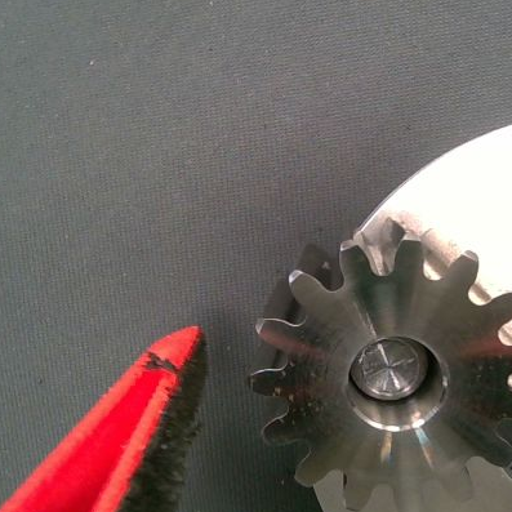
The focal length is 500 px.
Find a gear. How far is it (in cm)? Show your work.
Location: (397, 384)
Edges: (384, 483), (409, 239)
Span in pixels = √((409 - 384)² + (483 - 239)²) = 245 px
Physical span ≈ 4.2 cm
Depth = focal length · physical span / span in pixels = 500 · 4.2 / 245 = 8.6 cm
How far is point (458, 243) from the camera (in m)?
0.104
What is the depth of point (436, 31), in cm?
11.0
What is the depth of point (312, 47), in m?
0.111
